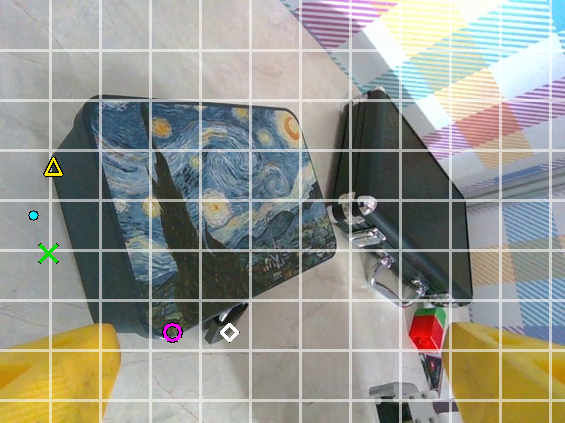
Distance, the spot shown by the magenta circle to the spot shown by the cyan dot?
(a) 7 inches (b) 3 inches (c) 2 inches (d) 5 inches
(d) 5 inches

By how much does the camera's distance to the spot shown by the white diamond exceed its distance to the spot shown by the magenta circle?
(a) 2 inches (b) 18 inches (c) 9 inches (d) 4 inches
(d) 4 inches

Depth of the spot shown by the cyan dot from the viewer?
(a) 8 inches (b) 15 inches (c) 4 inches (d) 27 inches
(a) 8 inches

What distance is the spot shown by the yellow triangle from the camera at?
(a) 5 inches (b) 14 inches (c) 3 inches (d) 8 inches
(d) 8 inches

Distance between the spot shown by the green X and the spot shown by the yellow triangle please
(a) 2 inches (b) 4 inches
(a) 2 inches

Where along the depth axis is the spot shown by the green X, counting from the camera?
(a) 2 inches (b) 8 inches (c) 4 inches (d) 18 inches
(b) 8 inches

